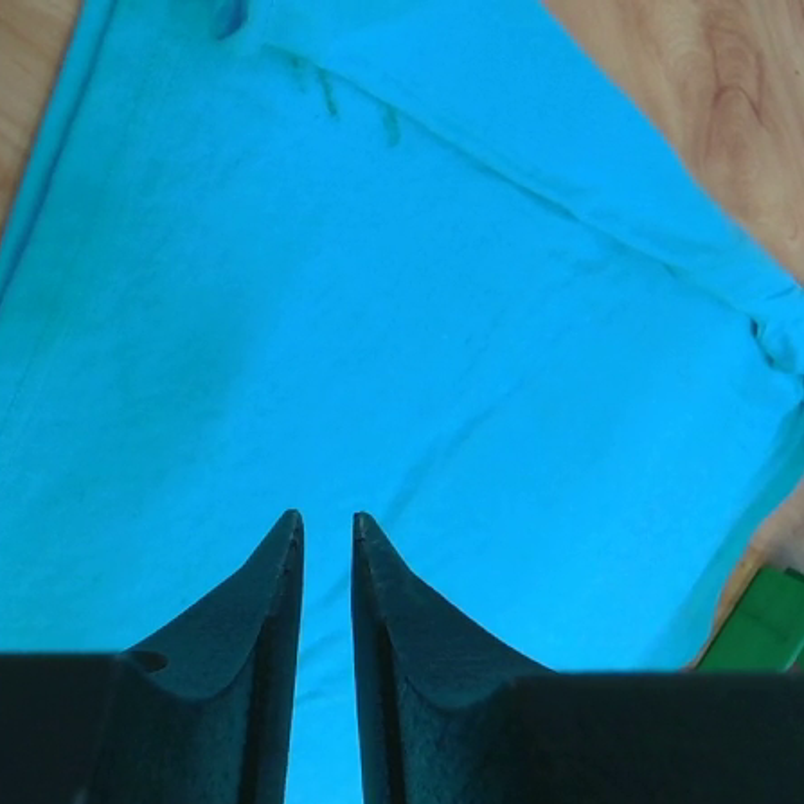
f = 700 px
> Tell me the along-axis distance from the gripper's tips to the turquoise cloth @ <351, 256>. Give it in mm. No need to be exact. Use a full sentence.
Counting only the direction the gripper points, the turquoise cloth @ <351, 256> is ahead of the jaw tips by 110 millimeters.
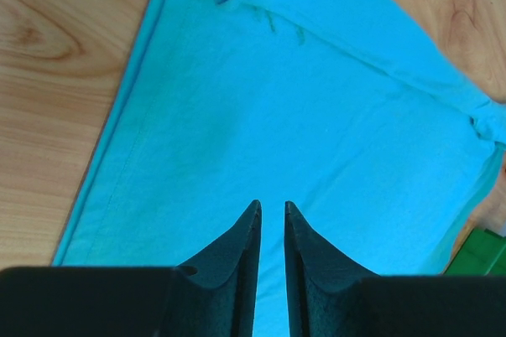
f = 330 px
> Tell me the along-axis distance from the gripper's tips to the turquoise cloth @ <280, 83>. Give it in mm. No need to be exact. Use a full sentence.
Counting only the direction the gripper points, the turquoise cloth @ <280, 83> is ahead of the jaw tips by 104 millimeters.
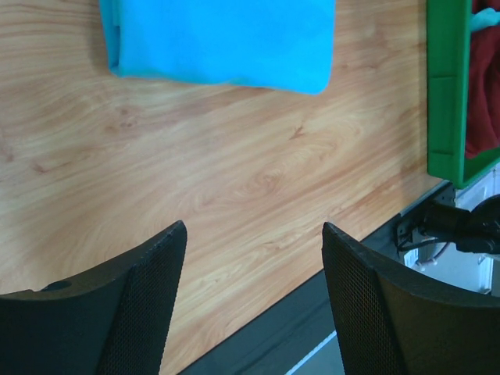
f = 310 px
> Tell me the along-axis distance from the gripper's tips to the turquoise cloth @ <255, 43>. Give it in mm. No need to be exact. Use a full sentence.
Counting only the direction the gripper points, the turquoise cloth @ <255, 43> is ahead of the jaw tips by 196 millimeters.
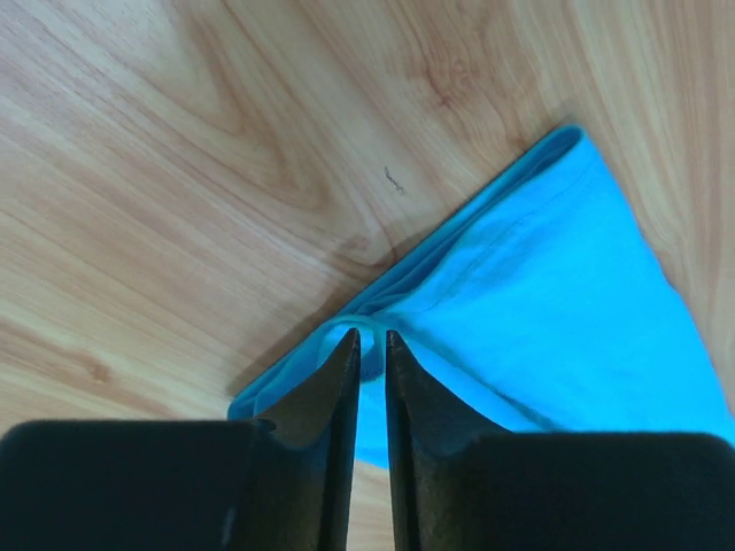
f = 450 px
> Tell me the along-axis distance from the gripper's tips to the cloth @ <536, 303>. Give it in mm. No need to be exact. Use a full sentence.
Counting only the direction the gripper points, the cloth @ <536, 303> is ahead of the jaw tips by 46 millimeters.
